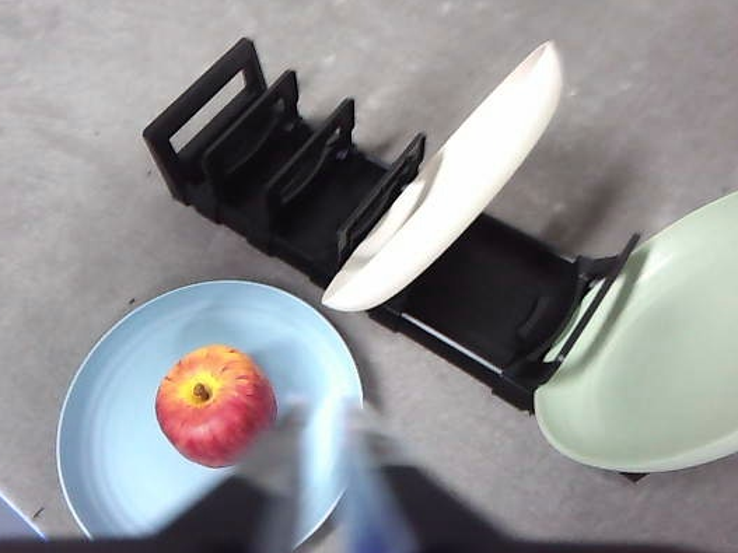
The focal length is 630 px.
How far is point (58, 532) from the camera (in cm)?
40.7
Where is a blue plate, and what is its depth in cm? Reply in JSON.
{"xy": [128, 482], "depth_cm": 41.4}
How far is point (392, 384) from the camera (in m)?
0.436
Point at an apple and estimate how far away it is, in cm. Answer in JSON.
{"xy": [216, 402], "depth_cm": 36.7}
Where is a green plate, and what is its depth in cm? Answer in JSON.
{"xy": [657, 388], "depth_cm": 35.4}
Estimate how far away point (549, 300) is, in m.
0.439
